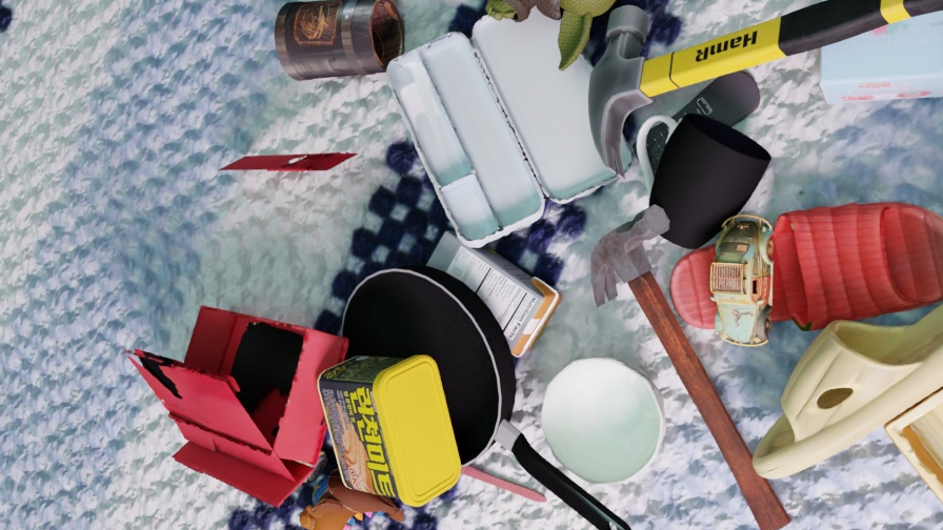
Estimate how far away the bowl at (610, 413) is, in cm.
88.8
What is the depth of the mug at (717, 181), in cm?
85.3
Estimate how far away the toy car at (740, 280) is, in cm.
80.7
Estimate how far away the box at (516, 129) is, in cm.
92.8
